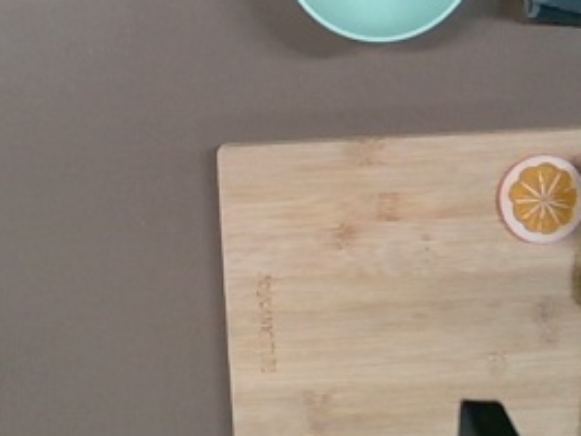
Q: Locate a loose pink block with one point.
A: This photo doesn't show any loose pink block.
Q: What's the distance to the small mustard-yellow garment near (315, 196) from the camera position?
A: I'd need a view that shows the small mustard-yellow garment, and this one doesn't.
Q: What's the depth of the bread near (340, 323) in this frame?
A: I can't see the bread here.
